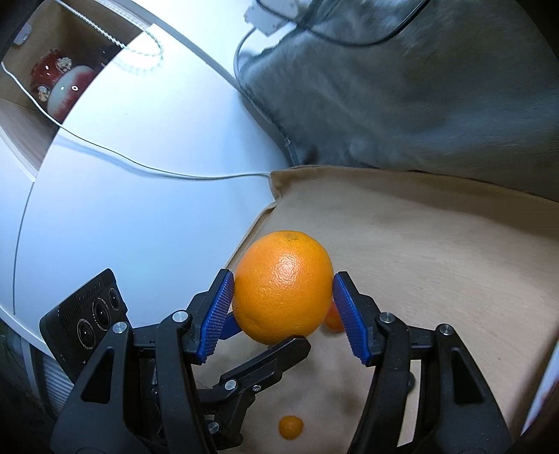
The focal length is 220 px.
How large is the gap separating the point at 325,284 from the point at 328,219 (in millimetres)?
171

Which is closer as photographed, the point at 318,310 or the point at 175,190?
the point at 318,310

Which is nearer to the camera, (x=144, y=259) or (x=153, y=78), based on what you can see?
(x=153, y=78)

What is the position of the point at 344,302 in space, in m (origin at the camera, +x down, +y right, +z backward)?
(0.039, 0.030, -0.095)

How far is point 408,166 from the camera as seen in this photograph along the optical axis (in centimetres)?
19.1

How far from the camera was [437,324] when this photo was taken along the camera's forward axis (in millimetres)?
124

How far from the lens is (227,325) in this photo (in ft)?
0.49

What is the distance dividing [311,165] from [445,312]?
10.11 inches

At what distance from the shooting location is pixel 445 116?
4.36 inches

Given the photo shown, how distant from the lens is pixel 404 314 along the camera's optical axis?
0.15m

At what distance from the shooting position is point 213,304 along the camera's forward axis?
0.278 ft

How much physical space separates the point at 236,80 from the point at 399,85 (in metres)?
0.26

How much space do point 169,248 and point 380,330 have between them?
0.32 metres

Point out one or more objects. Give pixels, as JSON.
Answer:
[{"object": "white cable", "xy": [168, 173]}]

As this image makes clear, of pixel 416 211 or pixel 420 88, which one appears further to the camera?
pixel 416 211

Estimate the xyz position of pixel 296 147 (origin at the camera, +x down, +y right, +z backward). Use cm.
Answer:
(-11.5, 2.3, -32.4)

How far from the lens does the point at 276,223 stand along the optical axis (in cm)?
34.8

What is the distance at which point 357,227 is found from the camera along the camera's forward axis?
23.7cm
